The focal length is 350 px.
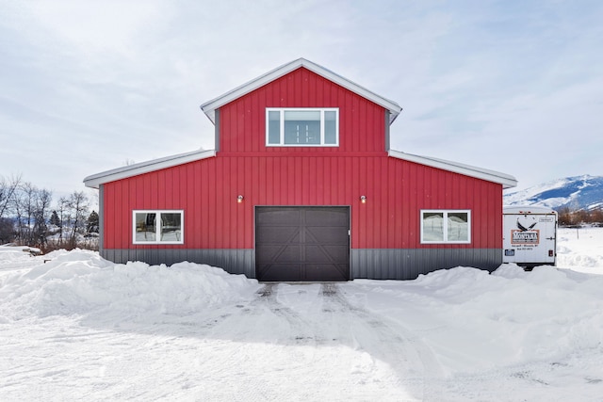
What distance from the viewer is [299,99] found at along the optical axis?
435 inches

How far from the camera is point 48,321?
636cm

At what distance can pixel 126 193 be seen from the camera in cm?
1070

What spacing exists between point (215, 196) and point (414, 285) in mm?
6377

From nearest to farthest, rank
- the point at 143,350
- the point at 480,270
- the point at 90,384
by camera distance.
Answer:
the point at 90,384, the point at 143,350, the point at 480,270

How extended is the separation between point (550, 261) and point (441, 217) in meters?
5.08

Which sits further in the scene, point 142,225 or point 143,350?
point 142,225

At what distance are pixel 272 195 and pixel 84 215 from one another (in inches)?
1919

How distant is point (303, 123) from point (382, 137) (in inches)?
99.4

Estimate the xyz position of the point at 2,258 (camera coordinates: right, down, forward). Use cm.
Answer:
(-1415, 272, 1664)

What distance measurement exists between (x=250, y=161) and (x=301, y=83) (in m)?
2.97

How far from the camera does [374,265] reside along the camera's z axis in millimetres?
10820

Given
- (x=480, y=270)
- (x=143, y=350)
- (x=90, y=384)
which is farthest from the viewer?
(x=480, y=270)

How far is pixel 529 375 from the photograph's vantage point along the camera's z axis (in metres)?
4.09

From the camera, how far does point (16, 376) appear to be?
4133mm

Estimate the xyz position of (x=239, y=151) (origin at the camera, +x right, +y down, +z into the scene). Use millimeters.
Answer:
(-1907, -1543, 10867)

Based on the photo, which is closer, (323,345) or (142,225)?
(323,345)

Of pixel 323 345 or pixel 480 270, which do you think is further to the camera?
pixel 480 270

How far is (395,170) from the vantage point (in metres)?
10.9

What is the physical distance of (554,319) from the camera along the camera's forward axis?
536 centimetres

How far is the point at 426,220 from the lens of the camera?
1098cm

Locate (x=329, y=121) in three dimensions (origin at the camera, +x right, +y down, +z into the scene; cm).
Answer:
(88, -249, 1109)

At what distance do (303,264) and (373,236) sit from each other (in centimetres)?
232
